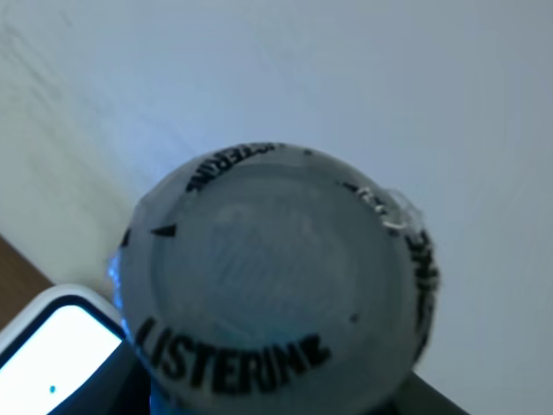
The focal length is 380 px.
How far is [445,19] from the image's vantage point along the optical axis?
15.1 cm

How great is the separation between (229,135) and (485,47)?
0.369ft

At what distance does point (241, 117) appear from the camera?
7.11 inches

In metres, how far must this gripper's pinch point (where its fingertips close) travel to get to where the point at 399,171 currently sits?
0.119

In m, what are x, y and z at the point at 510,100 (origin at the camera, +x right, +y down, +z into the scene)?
(0.094, -0.043, 0.159)

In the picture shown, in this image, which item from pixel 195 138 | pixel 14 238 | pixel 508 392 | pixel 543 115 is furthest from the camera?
pixel 14 238

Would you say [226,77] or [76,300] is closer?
[226,77]

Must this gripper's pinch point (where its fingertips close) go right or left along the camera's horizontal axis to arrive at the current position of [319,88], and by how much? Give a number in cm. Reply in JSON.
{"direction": "right", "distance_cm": 2.9}

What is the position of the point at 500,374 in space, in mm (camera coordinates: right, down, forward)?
(124, 93, 221)

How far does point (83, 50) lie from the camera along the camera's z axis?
183 millimetres

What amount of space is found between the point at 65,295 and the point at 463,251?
217 mm

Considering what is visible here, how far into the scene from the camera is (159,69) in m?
0.179

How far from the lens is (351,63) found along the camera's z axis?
0.535ft

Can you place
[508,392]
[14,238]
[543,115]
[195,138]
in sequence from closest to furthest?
[543,115]
[195,138]
[508,392]
[14,238]

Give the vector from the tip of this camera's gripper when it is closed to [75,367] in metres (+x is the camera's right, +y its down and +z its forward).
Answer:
(-0.099, 0.052, 0.098)

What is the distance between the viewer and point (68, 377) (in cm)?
18.8

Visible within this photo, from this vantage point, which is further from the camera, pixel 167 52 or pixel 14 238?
pixel 14 238

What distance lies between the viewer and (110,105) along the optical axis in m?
0.193

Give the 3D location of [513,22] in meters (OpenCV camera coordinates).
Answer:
(0.088, -0.069, 0.148)

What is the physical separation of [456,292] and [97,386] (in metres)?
0.187

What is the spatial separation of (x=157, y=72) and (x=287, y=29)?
67 mm

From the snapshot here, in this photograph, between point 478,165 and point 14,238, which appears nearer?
point 478,165

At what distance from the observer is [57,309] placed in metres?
0.201

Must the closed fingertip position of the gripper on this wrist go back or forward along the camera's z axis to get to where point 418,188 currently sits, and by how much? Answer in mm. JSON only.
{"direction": "forward", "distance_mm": 86}

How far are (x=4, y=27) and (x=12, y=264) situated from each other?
179mm

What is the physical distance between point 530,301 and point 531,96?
0.335 feet

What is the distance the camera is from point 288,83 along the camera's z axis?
170 mm
